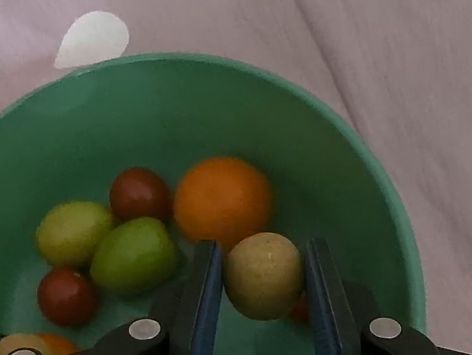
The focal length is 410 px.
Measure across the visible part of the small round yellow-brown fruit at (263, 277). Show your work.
Actual span ≈ 2.6 cm
Edge pixels: (256, 234), (270, 319)
Span in pixels = √((270 - 256)² + (319 - 234)²) = 86 px
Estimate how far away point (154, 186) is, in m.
0.199
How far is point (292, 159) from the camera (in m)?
0.172
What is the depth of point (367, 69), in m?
0.262
